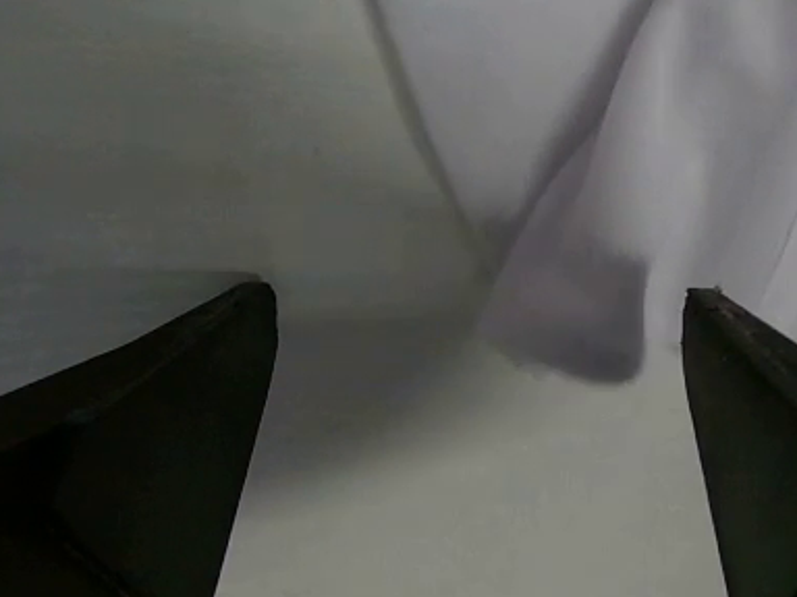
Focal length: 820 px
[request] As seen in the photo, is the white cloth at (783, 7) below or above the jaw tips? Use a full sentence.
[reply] The white cloth at (783, 7) appears above the jaw tips in the photo.
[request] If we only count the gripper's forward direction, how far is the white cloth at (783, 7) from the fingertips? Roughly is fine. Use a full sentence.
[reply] In the gripper's forward direction, the gap from the tips to the white cloth at (783, 7) measures 0.06 metres.
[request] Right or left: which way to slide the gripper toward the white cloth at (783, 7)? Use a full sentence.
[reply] To reach the white cloth at (783, 7), the hand has to go right.
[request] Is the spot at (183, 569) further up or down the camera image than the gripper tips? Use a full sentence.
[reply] The spot at (183, 569) is further down in the camera image.
